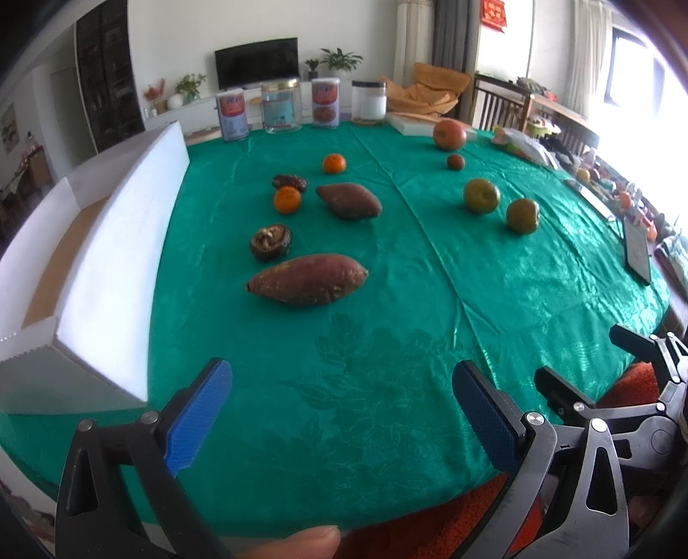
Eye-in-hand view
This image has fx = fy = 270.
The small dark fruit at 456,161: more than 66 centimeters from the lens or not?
No.
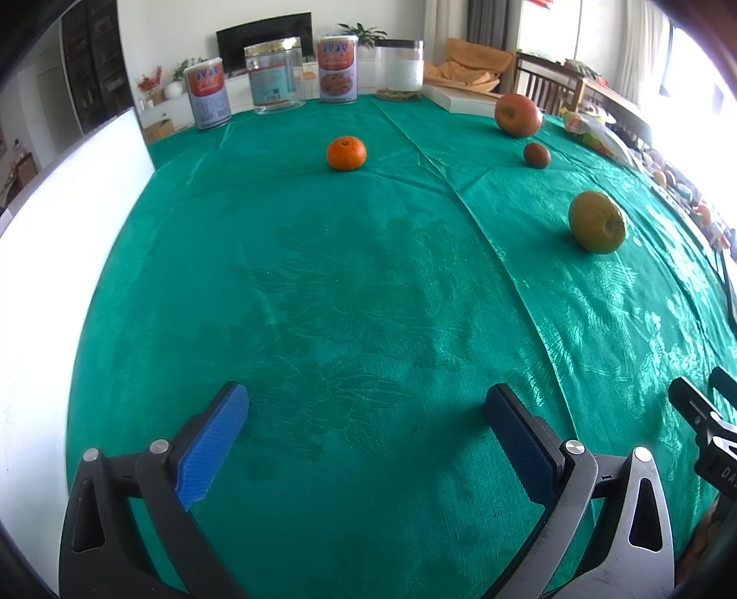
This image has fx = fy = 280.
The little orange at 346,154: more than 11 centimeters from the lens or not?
Yes.
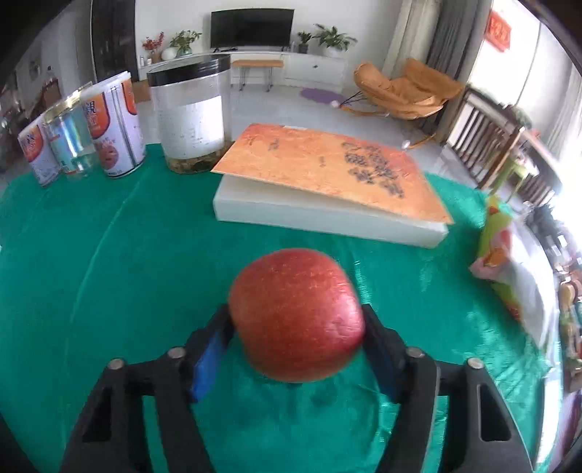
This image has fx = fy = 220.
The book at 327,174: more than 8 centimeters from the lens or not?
Yes.
